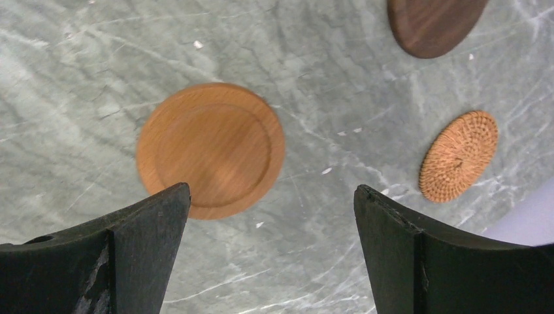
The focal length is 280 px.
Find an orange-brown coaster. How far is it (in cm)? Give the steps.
Location: (210, 146)
Edges: (153, 113), (272, 185)
Size in the image = sqrt((272 - 153)^2 + (185 - 113)^2) = 139 px
Actual size: about 9.1 cm
Distance from the camera = focal length * actual size / size in the image = 280 * 9.1 / 139 = 18.3 cm
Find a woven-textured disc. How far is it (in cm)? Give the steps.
Location: (462, 150)
Edges: (427, 197), (489, 115)
Size in the image = sqrt((489 - 427)^2 + (197 - 115)^2) = 103 px
Actual size: about 9.7 cm
Distance from the camera = focal length * actual size / size in the image = 280 * 9.7 / 103 = 26.4 cm
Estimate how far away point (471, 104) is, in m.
0.258
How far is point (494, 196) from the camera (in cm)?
35.0
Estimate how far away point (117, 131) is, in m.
0.151
